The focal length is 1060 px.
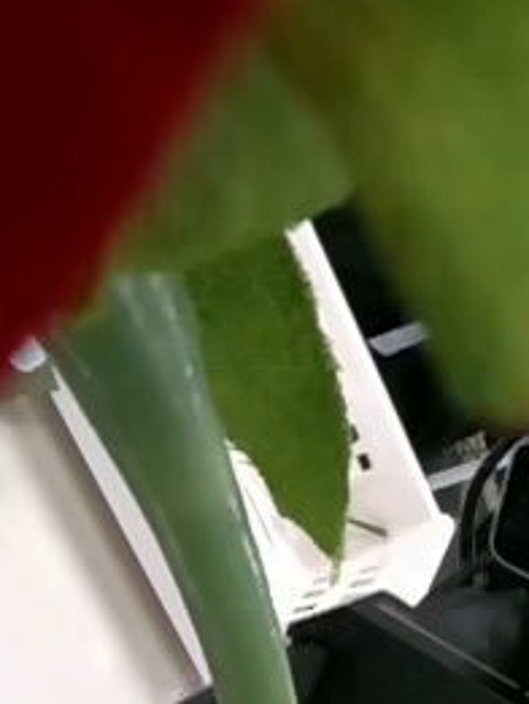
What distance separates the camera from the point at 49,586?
57.5 centimetres

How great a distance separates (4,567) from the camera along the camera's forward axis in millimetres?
553

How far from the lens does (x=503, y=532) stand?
0.281m

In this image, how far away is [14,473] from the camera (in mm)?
590

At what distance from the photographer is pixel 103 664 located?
58.7 cm

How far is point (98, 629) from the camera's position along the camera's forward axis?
1.955 feet
